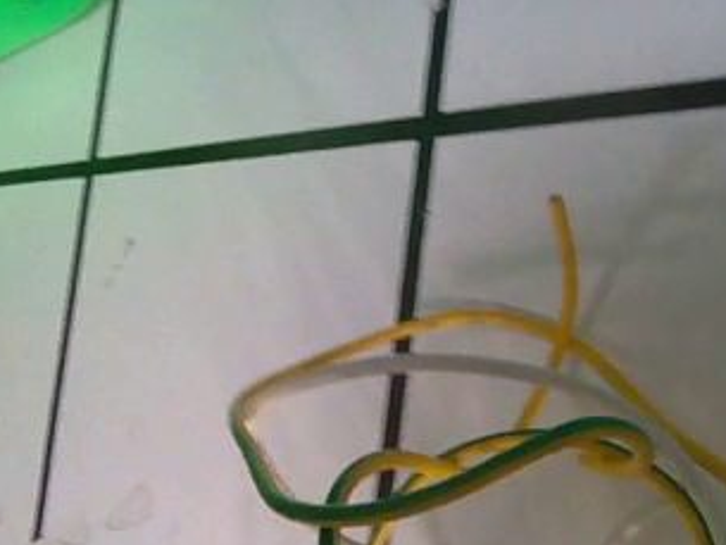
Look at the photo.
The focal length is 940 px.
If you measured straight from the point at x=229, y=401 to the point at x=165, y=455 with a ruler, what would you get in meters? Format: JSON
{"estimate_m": 0.021}

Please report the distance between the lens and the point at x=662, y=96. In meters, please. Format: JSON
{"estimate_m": 0.119}

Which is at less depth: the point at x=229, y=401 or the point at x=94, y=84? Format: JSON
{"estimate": "point at x=229, y=401"}

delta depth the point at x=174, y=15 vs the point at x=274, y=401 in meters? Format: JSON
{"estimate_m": 0.042}

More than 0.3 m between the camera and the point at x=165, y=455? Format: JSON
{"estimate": false}

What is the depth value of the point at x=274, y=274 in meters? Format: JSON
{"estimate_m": 0.166}

